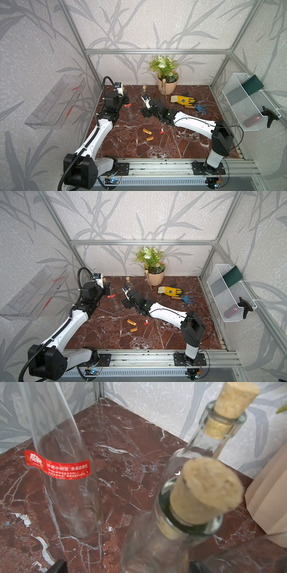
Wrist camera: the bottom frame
Input: Find the left/right offset of the red label at pixel [58, 468] relative to the tips of the gripper. Round it.
Output: Left by 3 inches.
Input: Need depth of the red label at pixel [58, 468] from the camera. Round it.
Output: 6 inches.
